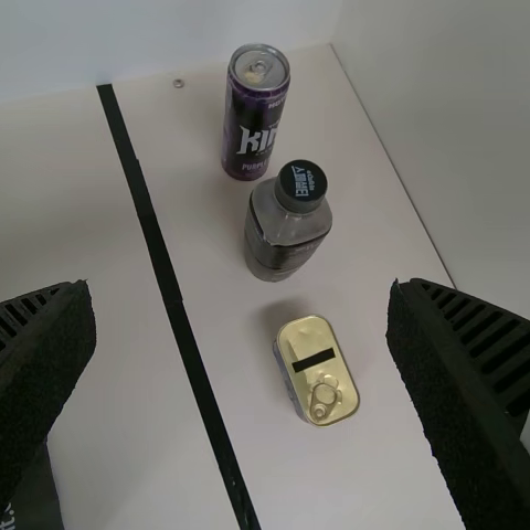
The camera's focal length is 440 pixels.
the bottle @ <286, 234> to the can @ <252, 128> dist	0.125 m
the SPAM tin @ <304, 337> - width	0.059 m
the SPAM tin @ <304, 337> estimated length	0.099 m
shallower of the bottle @ <286, 234> and the can @ <252, 128>	the bottle
